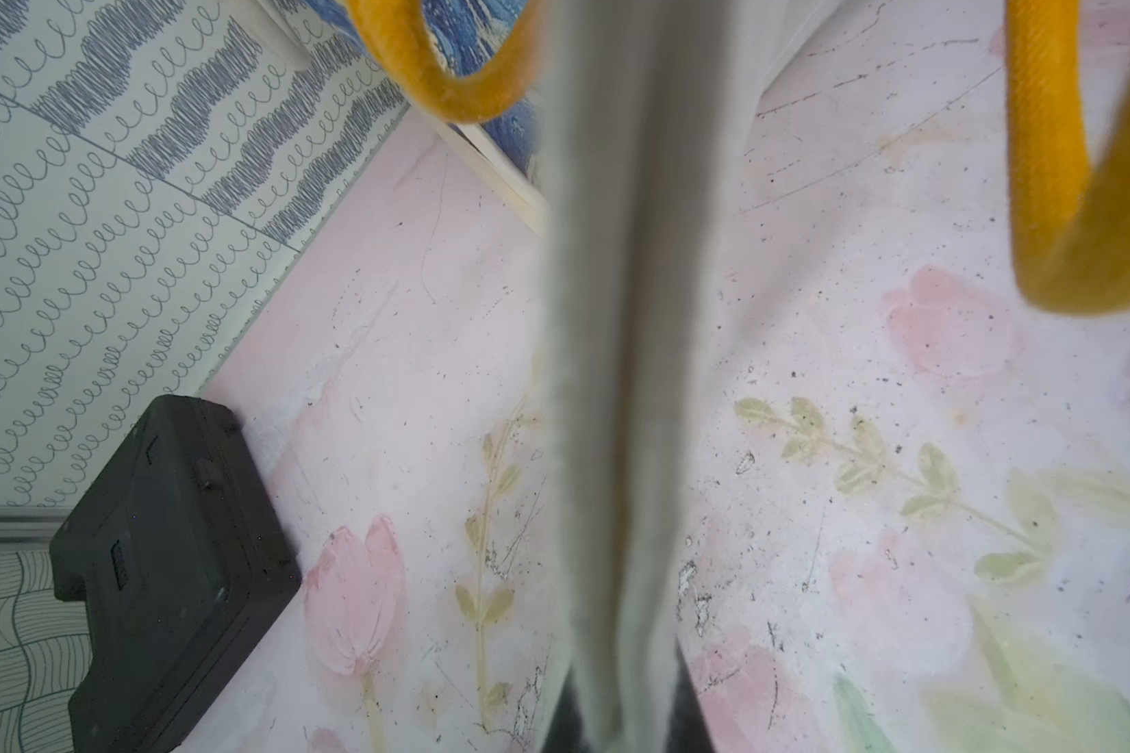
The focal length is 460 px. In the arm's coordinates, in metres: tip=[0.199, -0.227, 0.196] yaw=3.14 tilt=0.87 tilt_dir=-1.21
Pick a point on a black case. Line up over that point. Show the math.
Black case: pixel (170, 550)
Going straight down, the gripper lands at: (753, 583)
Gap right in the picture ~ -0.432 m
Gap up in the picture ~ 0.017 m
Picture right, in the arm's axes = (cos(yaw), sin(yaw)) = (cos(3.14), sin(3.14)) = (-1.000, 0.002)
Picture up, in the arm's axes = (-sin(yaw), cos(yaw)) = (-0.002, -1.000)
Move = gap right * picture right + gap up * picture up = -0.432 * (-1.000, 0.002) + 0.017 * (-0.002, -1.000) = (0.432, -0.018) m
New position = tip + move = (0.199, -0.227) + (0.432, -0.018) = (0.631, -0.245) m
Length of the move = sqrt(0.432**2 + (-0.018)**2) = 0.432 m
Lined up to begin with (within 0.02 m)? 0.432 >= 0.02, so no
